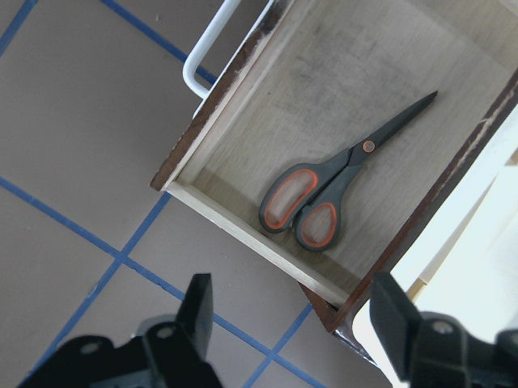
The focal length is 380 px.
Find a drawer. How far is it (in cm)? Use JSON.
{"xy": [329, 69], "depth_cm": 34.0}
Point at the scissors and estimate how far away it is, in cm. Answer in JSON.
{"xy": [304, 196], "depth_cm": 34.0}
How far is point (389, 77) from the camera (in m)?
0.343
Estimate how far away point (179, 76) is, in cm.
43.4
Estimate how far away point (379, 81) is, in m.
0.343
